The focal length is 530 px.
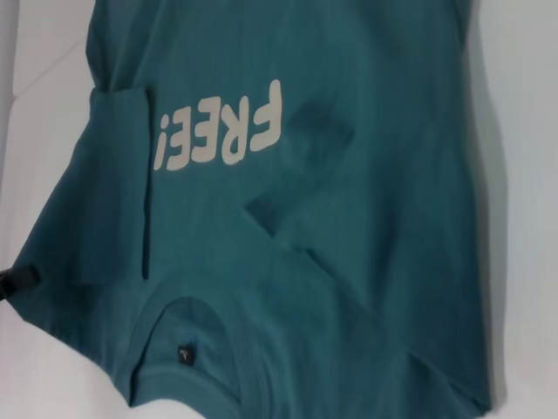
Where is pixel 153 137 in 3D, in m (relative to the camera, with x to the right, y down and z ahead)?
(-0.123, -0.071, 0.501)

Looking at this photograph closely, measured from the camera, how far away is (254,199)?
0.368 m

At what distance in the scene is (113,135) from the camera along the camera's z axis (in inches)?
21.62

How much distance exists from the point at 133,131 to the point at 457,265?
0.371 meters

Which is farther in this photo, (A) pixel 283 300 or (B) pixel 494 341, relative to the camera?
(A) pixel 283 300

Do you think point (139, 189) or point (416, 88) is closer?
point (416, 88)

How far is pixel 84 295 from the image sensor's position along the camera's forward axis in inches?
22.12

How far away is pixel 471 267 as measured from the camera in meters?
0.247

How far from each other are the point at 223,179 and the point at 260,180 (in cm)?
4.6

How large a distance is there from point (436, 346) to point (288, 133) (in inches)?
6.36

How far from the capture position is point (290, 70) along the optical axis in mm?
367

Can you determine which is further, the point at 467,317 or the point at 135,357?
the point at 135,357

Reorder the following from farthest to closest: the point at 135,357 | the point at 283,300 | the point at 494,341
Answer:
the point at 135,357, the point at 283,300, the point at 494,341

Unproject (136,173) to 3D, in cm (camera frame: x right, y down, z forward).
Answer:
(-14.2, -3.8, 51.1)

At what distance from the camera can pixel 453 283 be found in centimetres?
24.9

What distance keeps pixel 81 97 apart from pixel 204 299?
37.9 centimetres

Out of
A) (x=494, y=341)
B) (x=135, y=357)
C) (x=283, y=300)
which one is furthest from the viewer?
(x=135, y=357)

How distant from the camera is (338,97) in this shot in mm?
326

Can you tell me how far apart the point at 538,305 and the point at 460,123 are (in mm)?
93

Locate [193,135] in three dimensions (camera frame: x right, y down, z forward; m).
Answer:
(-0.078, -0.066, 0.451)

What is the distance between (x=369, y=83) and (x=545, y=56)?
0.279 ft

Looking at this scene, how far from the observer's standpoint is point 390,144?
0.896 feet

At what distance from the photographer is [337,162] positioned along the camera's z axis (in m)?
0.313
